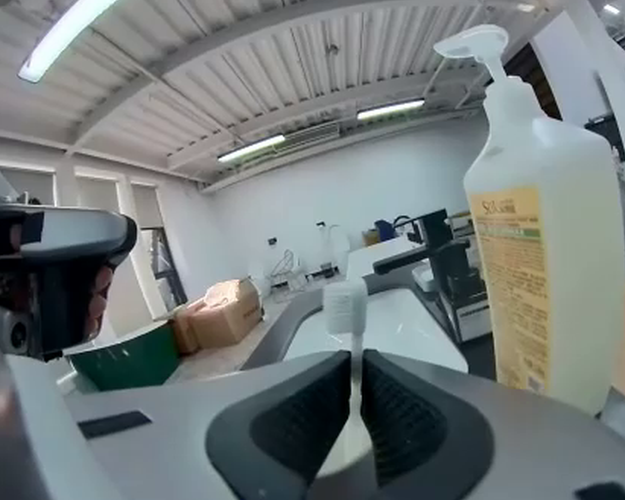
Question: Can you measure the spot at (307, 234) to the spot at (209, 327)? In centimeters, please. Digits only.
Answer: 261.1

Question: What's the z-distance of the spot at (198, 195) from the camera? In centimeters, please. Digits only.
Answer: 473.1

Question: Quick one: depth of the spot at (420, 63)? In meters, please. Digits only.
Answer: 2.506

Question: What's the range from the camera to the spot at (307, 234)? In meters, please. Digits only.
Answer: 4.701

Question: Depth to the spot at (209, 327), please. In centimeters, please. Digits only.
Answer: 272.8

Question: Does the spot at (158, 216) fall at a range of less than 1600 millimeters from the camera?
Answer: No

